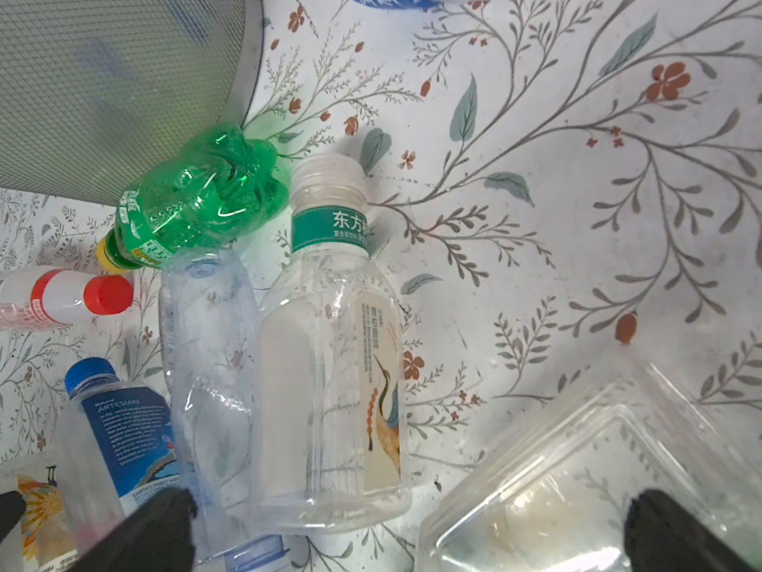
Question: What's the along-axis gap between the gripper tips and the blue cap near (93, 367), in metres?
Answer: About 0.200 m

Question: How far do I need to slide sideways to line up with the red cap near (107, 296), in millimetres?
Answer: 252 mm to the left

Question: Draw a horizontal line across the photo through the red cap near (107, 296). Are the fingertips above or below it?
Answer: Below

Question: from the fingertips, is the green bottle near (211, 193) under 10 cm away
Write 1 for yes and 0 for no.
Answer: 0

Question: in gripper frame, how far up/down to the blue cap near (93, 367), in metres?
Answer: 0.126 m down

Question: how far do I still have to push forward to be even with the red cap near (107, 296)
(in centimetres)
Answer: About 25.5 cm

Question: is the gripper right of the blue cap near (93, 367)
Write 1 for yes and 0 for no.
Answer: 1

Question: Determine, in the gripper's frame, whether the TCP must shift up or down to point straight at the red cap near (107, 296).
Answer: Down

